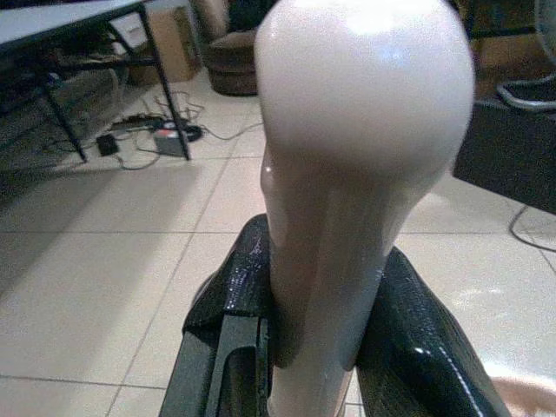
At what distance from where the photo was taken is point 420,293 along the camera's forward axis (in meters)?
0.066

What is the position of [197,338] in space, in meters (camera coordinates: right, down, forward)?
(-0.014, 0.022, 0.060)

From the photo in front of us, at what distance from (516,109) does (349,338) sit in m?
1.172

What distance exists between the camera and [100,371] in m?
0.812

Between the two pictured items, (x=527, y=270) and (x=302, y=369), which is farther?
(x=527, y=270)

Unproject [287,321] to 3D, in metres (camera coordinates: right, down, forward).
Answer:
(0.001, 0.021, 0.065)

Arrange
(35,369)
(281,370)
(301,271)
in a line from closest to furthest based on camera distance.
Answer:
(301,271) < (281,370) < (35,369)

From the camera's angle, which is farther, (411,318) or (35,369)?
(35,369)

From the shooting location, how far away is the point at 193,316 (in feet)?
0.212

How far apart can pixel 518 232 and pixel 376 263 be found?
3.769ft

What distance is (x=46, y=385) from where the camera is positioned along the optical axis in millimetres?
803

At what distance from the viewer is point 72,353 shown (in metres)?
0.851

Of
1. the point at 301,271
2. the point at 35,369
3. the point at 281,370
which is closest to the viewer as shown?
the point at 301,271

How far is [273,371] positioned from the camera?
0.250 ft

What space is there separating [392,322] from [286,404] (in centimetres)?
4.0

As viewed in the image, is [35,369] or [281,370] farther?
[35,369]

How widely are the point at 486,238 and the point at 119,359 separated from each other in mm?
1007

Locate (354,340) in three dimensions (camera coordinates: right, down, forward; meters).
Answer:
(0.014, 0.025, 0.067)

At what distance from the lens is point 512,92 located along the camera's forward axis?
1.047 m

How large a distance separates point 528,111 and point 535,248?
37.7cm

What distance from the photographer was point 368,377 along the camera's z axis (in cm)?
7.0

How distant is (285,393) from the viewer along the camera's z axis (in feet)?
0.267

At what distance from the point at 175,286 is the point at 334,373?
0.967 metres
